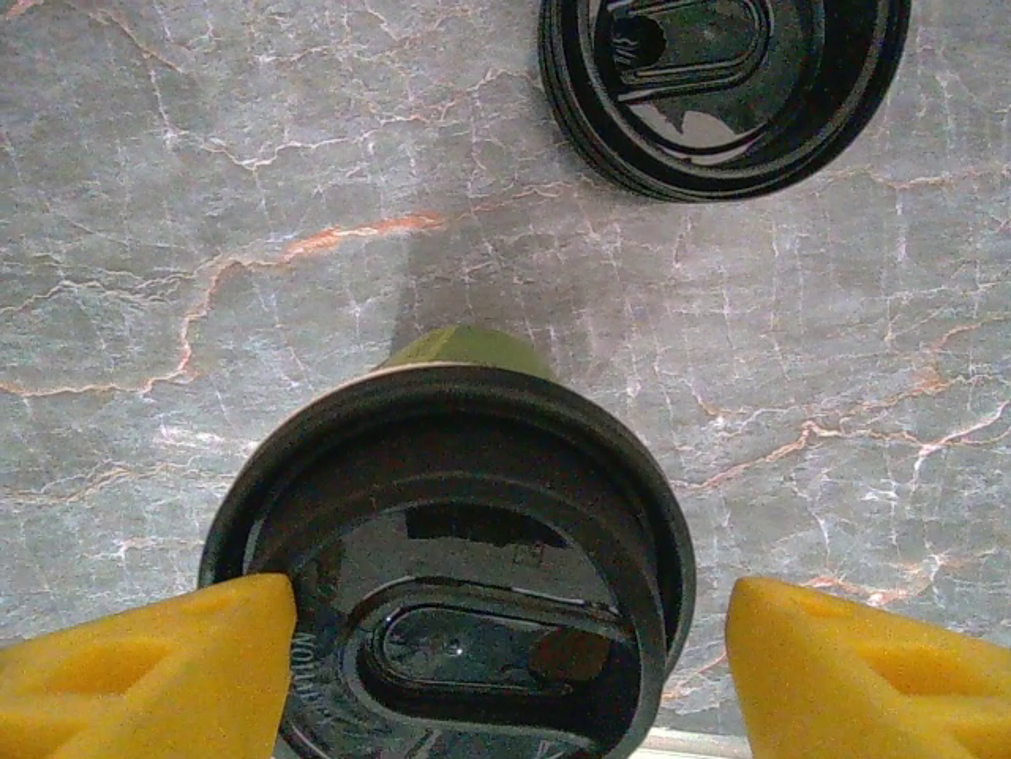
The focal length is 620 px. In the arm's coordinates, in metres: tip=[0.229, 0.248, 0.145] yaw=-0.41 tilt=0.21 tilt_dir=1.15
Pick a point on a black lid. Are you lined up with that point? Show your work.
Black lid: at (686, 98)
Going straight down, the gripper lands at: (514, 591)
Offset right in the picture ~ 0.048 m
Offset up in the picture ~ 0.090 m
Picture right, in the arm's axes = (cos(yaw), sin(yaw)) = (cos(-0.41), sin(-0.41)) = (0.917, -0.399)
Picture up, in the arm's axes = (-sin(yaw), cos(yaw)) = (0.399, 0.917)
Move = offset right * picture right + offset up * picture up = 0.048 * (0.917, -0.399) + 0.090 * (0.399, 0.917) = (0.080, 0.063) m
New position = tip + move = (0.229, 0.248) + (0.080, 0.063) = (0.309, 0.311) m
Distance to move = sqrt(0.080**2 + 0.063**2) = 0.102 m
Lined up (within 0.02 m)? 0.102 >= 0.02, so no
